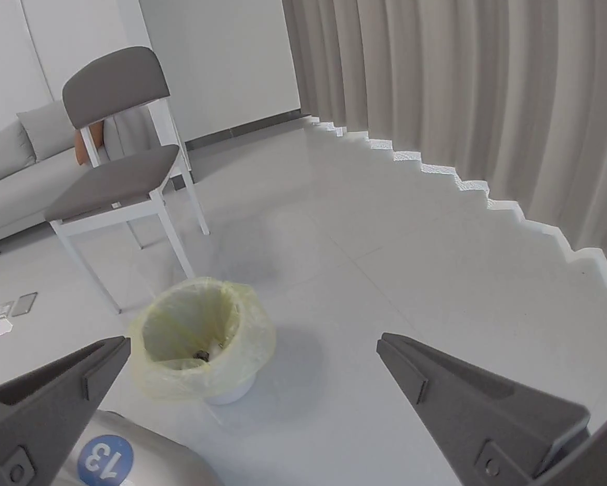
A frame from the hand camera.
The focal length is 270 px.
Not the pixel distance, the real one: how far is the point at (208, 446) from the point at (126, 256)? (Unit: m)
0.813

Not the pixel distance, the real one: how far is the point at (227, 432) from the point at (449, 147)? (Unit: m)
1.212

Not the pixel distance, the real one: how far is the point at (436, 111) from the point at (370, 439)? (Unit: m)
1.093

